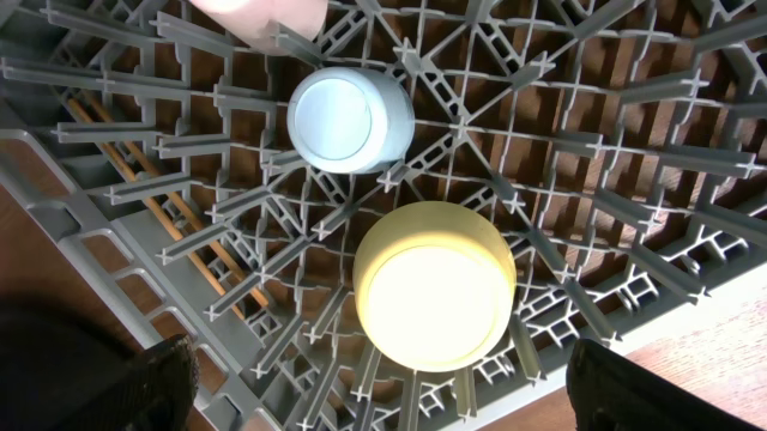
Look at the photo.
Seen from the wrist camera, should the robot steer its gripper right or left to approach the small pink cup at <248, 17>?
left
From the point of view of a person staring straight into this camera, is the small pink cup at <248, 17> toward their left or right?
right
